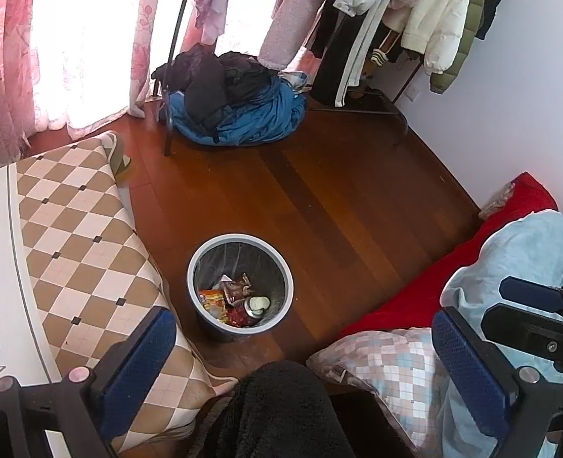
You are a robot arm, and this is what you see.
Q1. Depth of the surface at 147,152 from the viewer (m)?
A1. 1.150 metres.

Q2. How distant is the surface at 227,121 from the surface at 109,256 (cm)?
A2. 81.2 centimetres.

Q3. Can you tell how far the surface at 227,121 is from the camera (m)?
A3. 1.130 metres.

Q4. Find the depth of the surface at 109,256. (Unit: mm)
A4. 462 millimetres.

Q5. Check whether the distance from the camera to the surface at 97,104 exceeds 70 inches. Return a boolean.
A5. False

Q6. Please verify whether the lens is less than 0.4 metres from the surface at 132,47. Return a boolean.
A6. False

